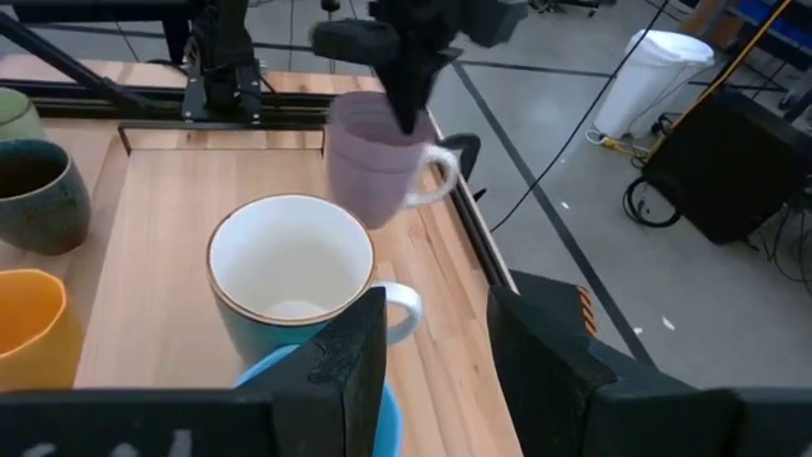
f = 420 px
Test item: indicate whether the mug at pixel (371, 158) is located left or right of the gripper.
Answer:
Left.
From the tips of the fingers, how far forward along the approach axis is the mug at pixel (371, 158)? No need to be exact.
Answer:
228mm.
